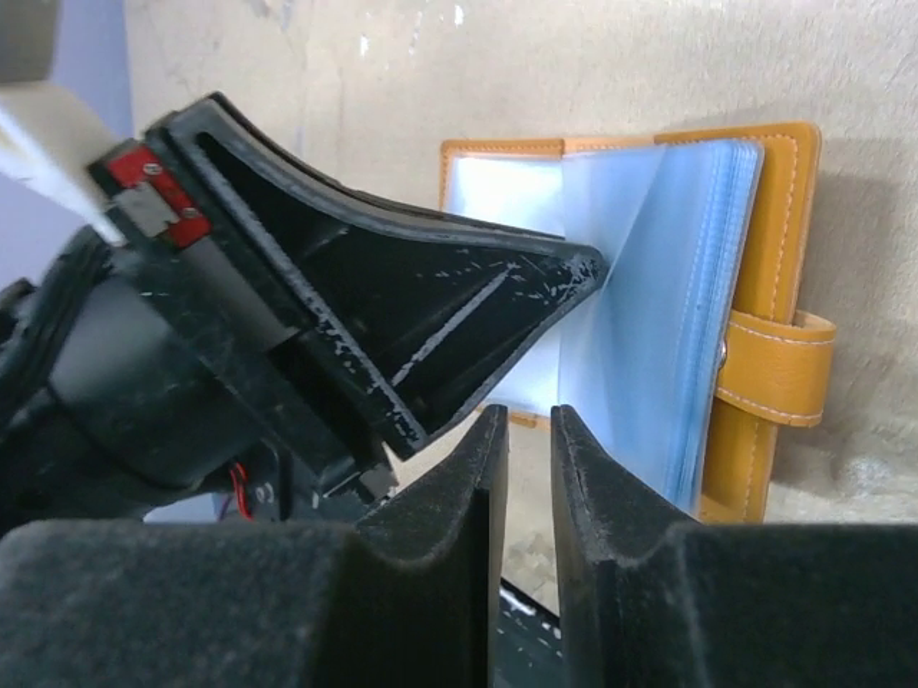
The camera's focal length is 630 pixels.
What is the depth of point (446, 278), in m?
0.168
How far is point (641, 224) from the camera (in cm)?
17.3
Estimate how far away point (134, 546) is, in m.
0.034
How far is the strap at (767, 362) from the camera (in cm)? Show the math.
True span ≈ 2.2 cm
Endpoints: (728, 355), (828, 374)
Span in pixels = sqrt((828 - 728)^2 + (374 - 355)^2) = 102 px
Depth = focal length * true span / span in pixels = 630 * 2.2 / 102 = 13.6 cm
